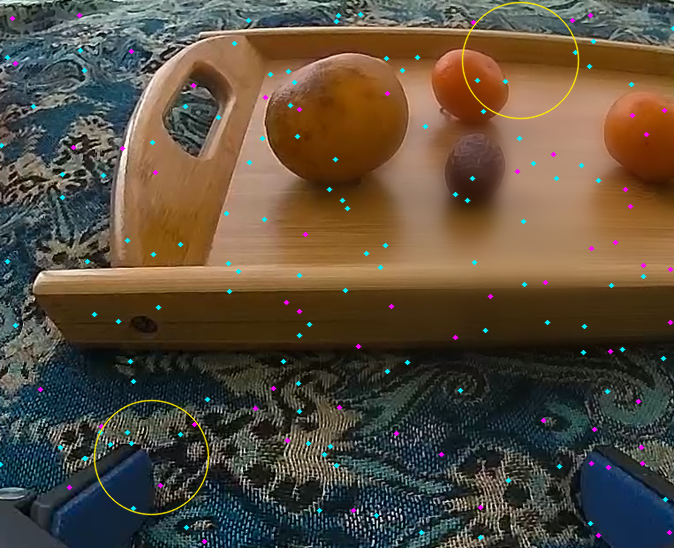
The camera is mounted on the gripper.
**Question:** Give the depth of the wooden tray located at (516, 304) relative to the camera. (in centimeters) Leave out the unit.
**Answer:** 16.8

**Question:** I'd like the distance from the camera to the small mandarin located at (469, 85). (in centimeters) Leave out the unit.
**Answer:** 27.5

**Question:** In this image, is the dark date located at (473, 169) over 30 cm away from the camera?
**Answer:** No.

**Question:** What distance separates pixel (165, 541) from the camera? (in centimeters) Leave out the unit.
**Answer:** 13.0

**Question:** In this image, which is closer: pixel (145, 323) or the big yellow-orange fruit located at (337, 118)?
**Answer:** pixel (145, 323)

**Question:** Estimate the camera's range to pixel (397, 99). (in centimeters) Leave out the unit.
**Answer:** 22.2

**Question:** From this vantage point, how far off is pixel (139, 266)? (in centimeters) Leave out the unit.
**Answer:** 18.0

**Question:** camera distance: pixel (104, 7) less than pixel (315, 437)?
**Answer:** No.

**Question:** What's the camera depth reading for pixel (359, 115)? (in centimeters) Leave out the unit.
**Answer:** 21.5

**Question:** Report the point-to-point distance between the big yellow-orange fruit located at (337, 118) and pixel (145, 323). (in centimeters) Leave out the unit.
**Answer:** 9.3

